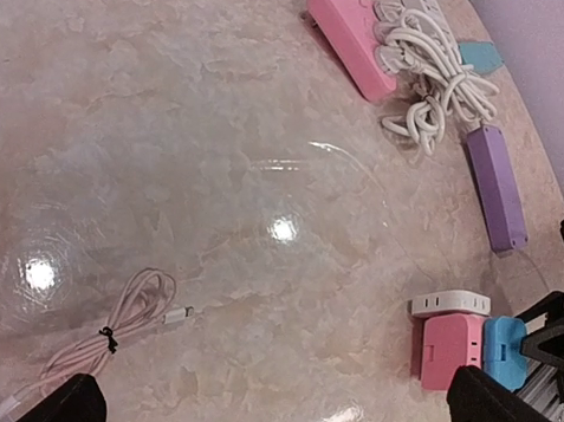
<question>If this photo were rotated 90 degrees clockwise, would the white adapter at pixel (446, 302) be above or below the pink socket cube at pixel (343, 13)?</question>
<answer>below</answer>
<question>Which way would you flick the pink socket cube at pixel (343, 13), left or right from the camera's view, to widen its gap to the white adapter?</question>
<answer>left</answer>
